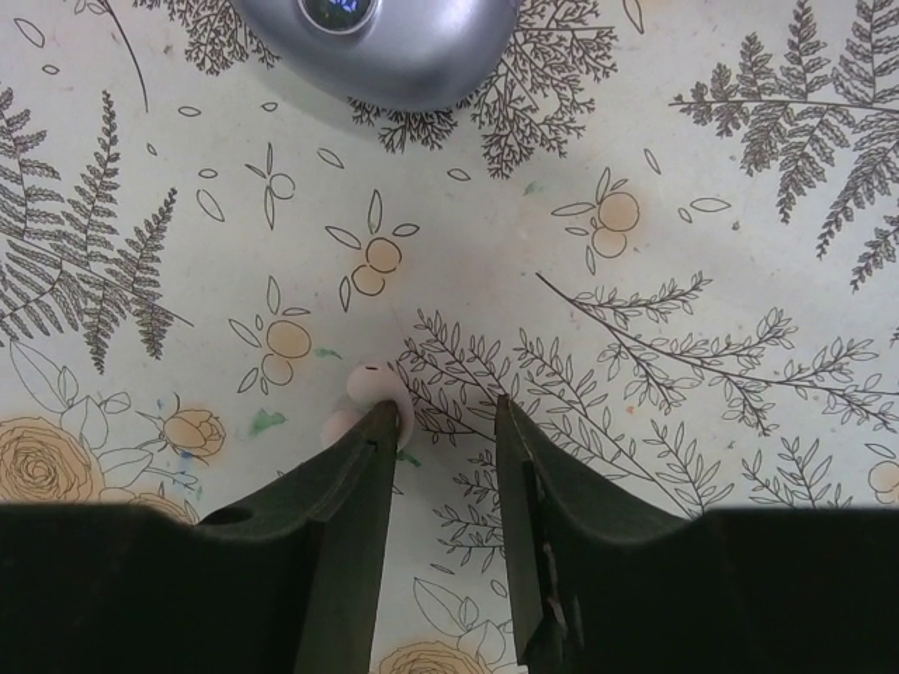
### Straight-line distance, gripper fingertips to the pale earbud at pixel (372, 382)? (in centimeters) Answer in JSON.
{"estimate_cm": 2.3}

